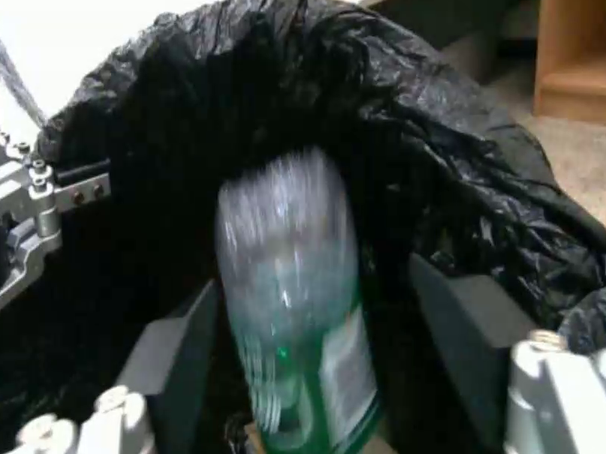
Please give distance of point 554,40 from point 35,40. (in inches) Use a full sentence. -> As the crow flies, point 554,40 to point 35,40 is 39.1 in.
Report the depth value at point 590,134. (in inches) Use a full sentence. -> The camera's distance to point 590,134 comes out to 31.1 in.
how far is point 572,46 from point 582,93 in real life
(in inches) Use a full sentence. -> The straight-line distance between point 582,93 and point 572,46 is 4.7 in.
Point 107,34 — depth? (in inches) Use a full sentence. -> Seen from the camera, point 107,34 lies at a depth of 17.3 in.
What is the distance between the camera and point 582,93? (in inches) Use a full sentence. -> The distance from the camera to point 582,93 is 32.2 in.
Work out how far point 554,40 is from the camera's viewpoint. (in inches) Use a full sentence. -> From where the picture was taken, point 554,40 is about 33.4 in away.
